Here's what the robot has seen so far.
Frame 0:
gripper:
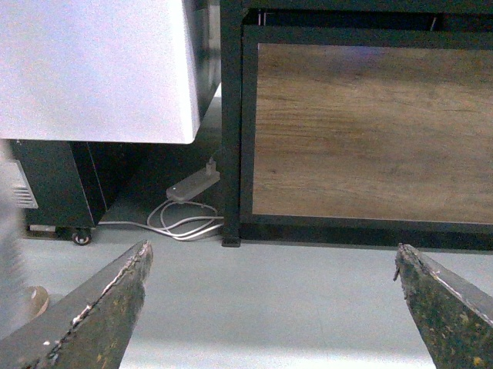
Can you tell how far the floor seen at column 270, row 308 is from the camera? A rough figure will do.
69 cm
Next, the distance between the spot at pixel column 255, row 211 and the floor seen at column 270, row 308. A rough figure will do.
23 cm
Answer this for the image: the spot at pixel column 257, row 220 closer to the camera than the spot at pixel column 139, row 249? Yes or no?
No
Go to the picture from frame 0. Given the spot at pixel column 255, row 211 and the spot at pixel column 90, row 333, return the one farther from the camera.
The spot at pixel column 255, row 211
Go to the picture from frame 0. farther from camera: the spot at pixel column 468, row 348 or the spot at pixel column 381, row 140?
The spot at pixel column 381, row 140
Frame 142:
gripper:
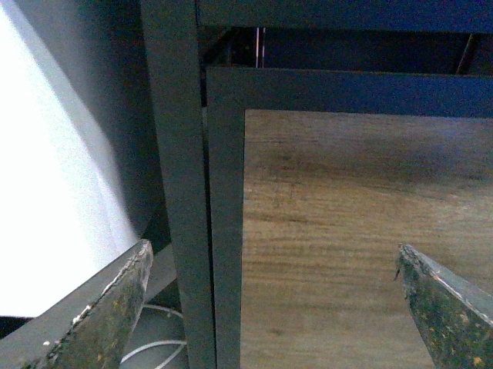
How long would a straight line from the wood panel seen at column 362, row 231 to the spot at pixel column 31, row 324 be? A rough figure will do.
25 cm
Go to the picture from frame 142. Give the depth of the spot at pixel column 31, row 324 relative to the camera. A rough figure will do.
6 cm
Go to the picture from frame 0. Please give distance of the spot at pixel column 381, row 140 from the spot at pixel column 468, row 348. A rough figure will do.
64 cm
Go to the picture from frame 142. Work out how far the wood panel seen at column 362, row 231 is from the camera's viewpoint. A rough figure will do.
27 cm
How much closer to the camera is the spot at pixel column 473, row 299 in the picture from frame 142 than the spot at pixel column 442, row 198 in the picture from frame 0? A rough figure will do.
65 cm
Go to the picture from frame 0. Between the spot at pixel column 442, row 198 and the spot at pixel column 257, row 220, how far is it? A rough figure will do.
44 cm
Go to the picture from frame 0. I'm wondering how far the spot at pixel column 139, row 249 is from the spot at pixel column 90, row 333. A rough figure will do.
3 cm
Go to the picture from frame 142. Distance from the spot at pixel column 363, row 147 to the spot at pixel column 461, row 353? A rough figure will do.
17 cm
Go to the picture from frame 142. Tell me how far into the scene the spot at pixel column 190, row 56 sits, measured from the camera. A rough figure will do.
19 cm
